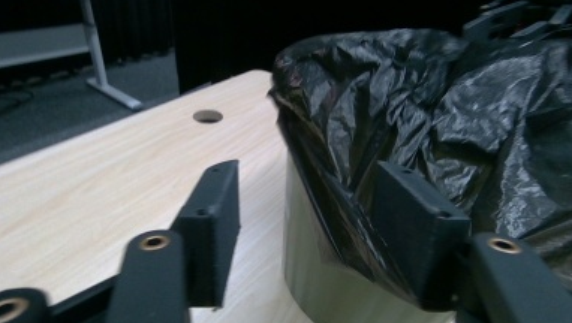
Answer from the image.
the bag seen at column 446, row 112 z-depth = 20 centimetres
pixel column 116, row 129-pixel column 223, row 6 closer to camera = Pixel column 116, row 129
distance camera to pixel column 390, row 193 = 9 centimetres
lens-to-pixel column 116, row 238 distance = 32 centimetres
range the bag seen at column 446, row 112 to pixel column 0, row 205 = 43 centimetres
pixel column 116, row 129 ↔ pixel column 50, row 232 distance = 21 centimetres
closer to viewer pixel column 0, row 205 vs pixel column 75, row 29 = Pixel column 0, row 205
